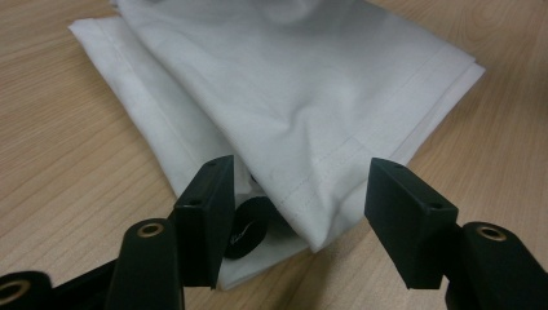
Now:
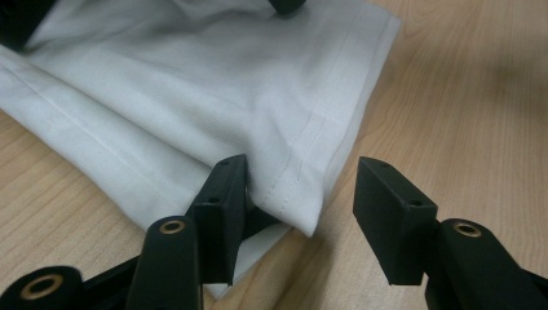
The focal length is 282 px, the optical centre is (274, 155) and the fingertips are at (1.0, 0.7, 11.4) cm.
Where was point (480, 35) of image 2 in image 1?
[534, 65]
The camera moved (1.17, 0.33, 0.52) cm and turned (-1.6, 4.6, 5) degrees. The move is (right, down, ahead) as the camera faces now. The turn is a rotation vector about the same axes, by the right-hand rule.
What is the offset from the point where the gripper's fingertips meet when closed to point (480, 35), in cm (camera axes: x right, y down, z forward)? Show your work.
In image 1: (534, 65)
Lens distortion: small
Without the rotation = (534, 65) rotated by (1.6, -4.6, -5) degrees = (489, 42)
Disparity in x = 489 - 480 = 9 px, too small to triangulate
Depth ≈ 23.3 cm
Right of the camera ≈ 17.3 cm
Down from the camera ≈ -10.1 cm
From the fingertips = (right, down, depth) - fingertips = (17.3, -10.1, 23.3) - (1.0, 0.7, 11.4) = (16.3, -10.8, 11.9) cm
Would closing now pinch that exact spot? no
